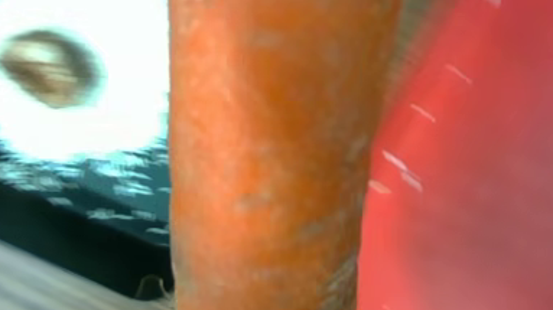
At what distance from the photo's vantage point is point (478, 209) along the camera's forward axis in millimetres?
248

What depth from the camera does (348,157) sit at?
6.3 centimetres

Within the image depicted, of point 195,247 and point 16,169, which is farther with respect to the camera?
point 16,169

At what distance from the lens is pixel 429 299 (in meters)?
0.273

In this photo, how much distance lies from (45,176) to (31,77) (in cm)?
5.9

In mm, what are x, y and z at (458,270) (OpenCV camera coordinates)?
(103, 66, 263)

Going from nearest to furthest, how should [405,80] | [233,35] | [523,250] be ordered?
[233,35] → [405,80] → [523,250]

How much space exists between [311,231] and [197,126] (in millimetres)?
21

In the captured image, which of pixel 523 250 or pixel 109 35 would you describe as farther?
pixel 523 250

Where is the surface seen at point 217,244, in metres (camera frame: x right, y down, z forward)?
(-0.008, 0.012, 0.064)

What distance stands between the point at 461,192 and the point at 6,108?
24.9 centimetres

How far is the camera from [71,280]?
298 mm

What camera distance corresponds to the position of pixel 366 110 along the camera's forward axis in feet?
0.202

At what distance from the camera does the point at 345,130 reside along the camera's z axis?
6.1cm

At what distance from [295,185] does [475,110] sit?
19.5cm

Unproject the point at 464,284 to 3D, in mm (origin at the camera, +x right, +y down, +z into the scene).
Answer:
(108, 75, 267)

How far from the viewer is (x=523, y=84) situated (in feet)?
0.728

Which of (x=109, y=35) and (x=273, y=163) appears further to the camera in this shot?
(x=109, y=35)

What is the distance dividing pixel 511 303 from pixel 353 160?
0.255 metres

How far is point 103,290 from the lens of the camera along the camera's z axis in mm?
299

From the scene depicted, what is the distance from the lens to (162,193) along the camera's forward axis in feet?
0.872

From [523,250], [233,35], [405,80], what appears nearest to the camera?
[233,35]
